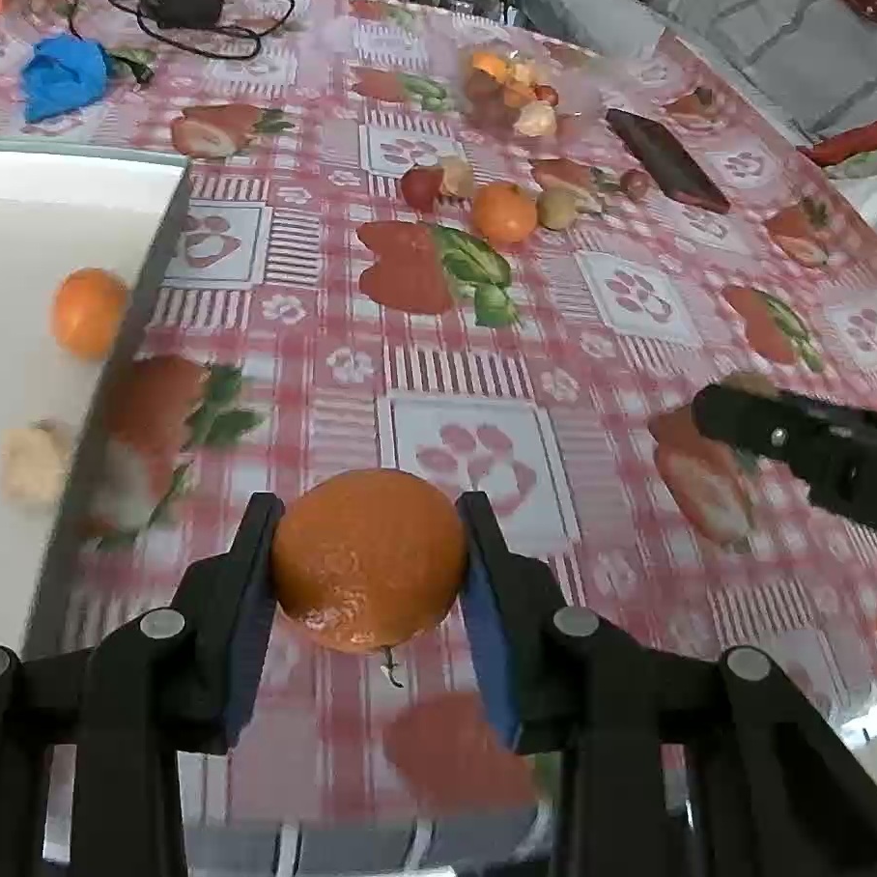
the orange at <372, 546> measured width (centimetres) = 3.4
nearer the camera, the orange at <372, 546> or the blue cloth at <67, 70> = orange
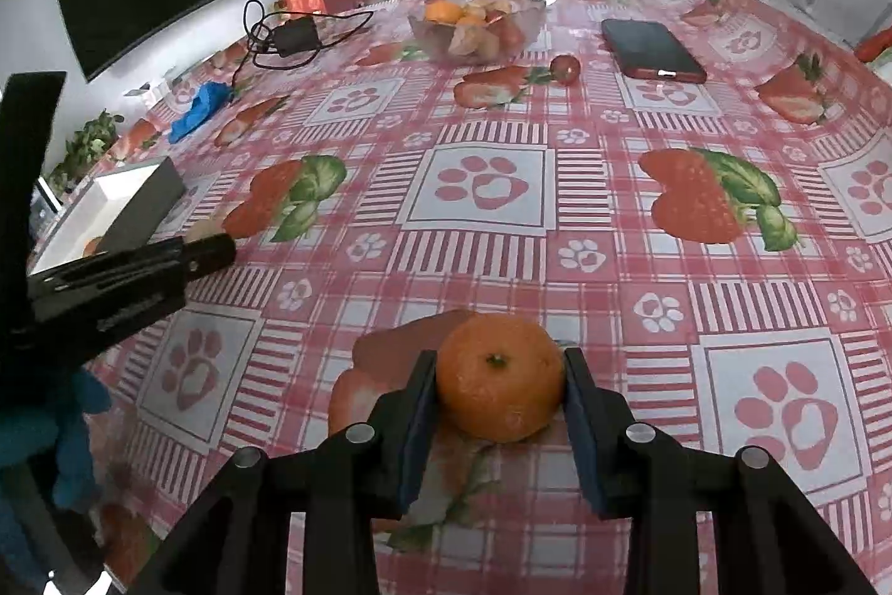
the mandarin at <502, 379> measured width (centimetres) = 3.5
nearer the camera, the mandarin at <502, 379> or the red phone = mandarin
